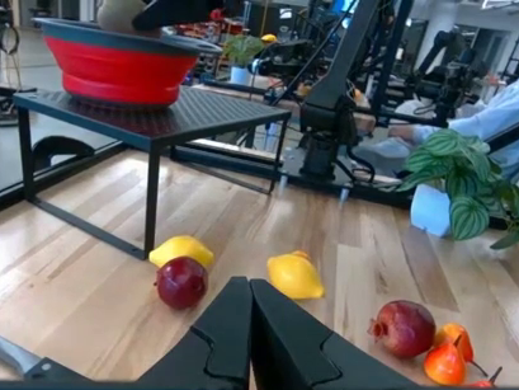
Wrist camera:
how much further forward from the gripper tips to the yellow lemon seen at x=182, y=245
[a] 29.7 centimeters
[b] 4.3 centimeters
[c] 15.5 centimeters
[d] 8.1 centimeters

a

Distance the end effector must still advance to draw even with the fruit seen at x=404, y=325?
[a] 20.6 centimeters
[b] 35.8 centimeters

a

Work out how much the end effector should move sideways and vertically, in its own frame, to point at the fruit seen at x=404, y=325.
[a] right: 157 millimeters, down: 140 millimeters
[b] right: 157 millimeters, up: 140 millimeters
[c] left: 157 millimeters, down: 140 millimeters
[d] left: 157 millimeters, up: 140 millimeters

a

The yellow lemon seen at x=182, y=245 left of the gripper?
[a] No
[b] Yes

b

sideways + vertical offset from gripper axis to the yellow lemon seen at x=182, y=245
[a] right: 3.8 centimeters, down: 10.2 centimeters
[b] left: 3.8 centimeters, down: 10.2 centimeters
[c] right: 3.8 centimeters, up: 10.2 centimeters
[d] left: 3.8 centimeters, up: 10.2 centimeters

b

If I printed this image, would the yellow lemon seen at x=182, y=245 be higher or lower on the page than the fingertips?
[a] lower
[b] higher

b

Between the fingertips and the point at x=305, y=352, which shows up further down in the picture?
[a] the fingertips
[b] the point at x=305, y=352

b

